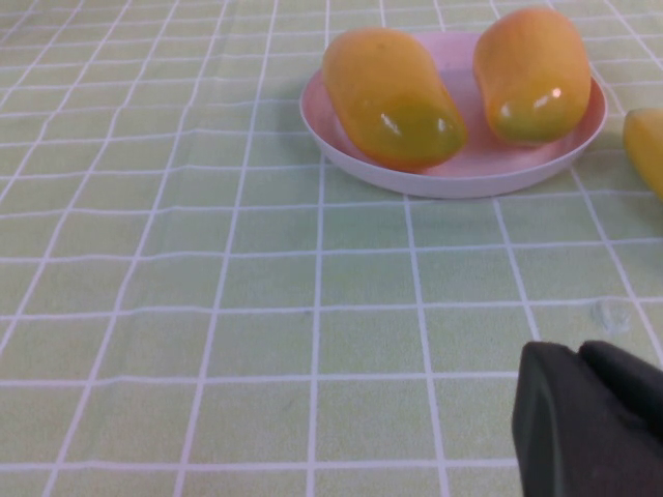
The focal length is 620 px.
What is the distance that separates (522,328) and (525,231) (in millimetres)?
68

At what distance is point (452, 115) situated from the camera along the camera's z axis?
0.337 metres

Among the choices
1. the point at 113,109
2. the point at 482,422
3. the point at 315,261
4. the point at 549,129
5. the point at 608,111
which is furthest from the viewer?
the point at 113,109

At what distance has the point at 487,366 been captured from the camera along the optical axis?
10.36 inches

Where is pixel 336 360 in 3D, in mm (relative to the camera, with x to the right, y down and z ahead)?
(4, 45, 271)

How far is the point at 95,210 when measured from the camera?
0.365 meters

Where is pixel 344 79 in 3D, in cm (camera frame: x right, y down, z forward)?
(1.0, -10.3, 36.2)

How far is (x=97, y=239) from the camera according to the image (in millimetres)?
345

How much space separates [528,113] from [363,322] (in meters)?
0.157

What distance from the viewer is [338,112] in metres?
0.366

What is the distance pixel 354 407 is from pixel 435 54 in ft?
1.001

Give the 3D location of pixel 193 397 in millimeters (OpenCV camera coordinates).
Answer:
(-56, 59, 262)

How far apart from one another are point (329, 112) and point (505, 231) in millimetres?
148

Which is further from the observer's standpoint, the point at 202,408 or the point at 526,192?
the point at 526,192

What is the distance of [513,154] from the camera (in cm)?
37.5

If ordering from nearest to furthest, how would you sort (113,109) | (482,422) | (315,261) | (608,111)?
(482,422)
(315,261)
(608,111)
(113,109)

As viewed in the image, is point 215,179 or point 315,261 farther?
point 215,179

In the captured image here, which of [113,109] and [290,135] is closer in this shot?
[290,135]

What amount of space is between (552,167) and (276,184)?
15.6 cm

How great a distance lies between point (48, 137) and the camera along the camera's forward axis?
17.09 inches

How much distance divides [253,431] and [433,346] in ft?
0.279

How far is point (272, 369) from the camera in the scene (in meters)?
0.270

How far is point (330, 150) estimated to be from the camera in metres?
0.365
